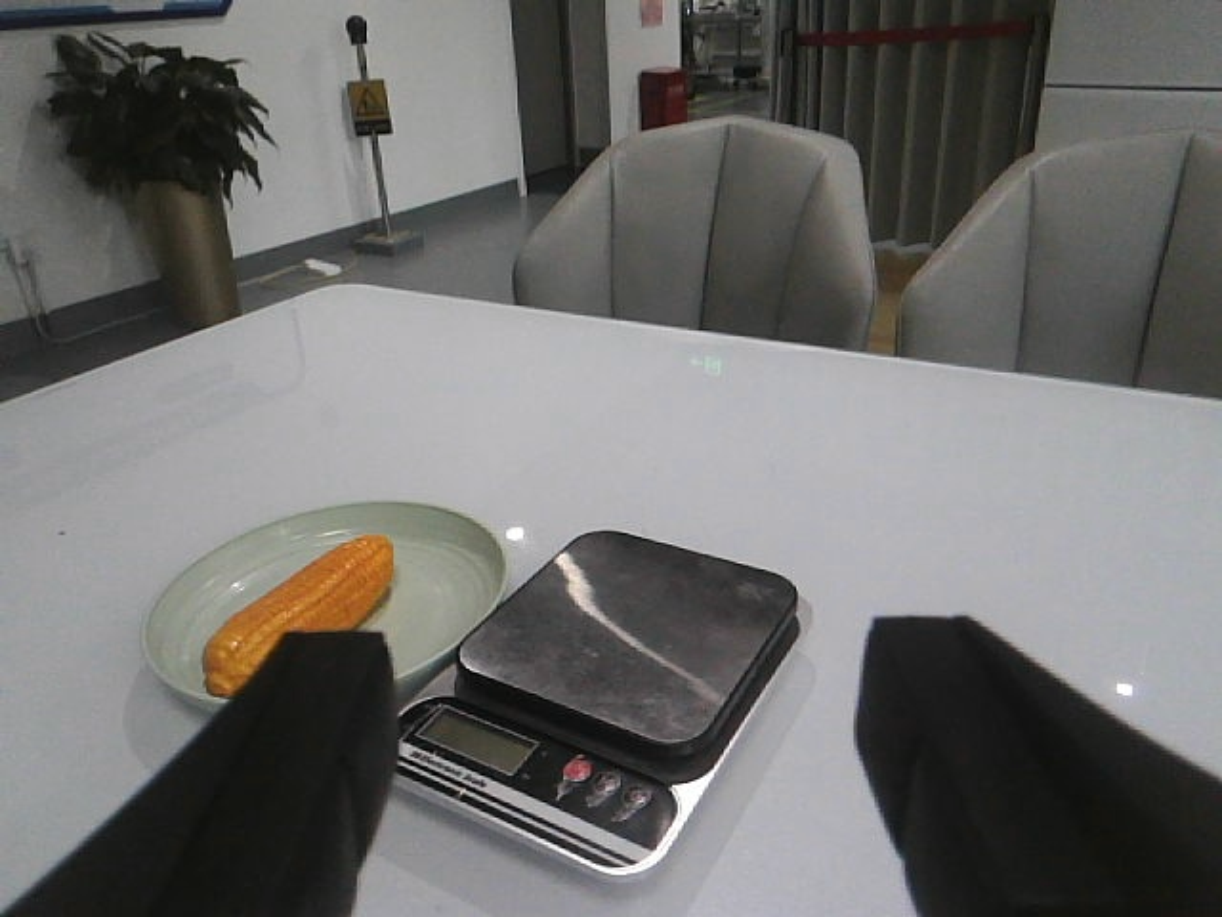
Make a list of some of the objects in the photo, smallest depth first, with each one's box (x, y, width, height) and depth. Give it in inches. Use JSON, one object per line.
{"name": "black digital kitchen scale", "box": [397, 531, 401, 344], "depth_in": 16.4}
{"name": "light green plate", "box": [141, 502, 367, 205], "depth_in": 22.7}
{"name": "gray chair", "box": [897, 132, 325, 265], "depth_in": 41.0}
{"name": "gray chair", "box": [514, 117, 360, 233], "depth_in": 48.9}

